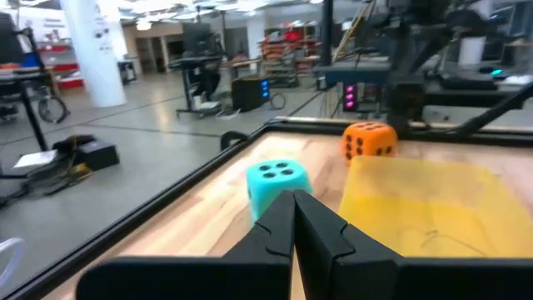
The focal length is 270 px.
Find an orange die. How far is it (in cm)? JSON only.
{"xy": [369, 137], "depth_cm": 51.4}
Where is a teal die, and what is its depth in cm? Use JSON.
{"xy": [275, 176], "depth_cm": 36.4}
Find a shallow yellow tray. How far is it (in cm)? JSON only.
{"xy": [437, 209], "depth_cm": 40.2}
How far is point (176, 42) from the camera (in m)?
6.075
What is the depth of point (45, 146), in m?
3.067
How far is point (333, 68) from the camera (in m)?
1.219
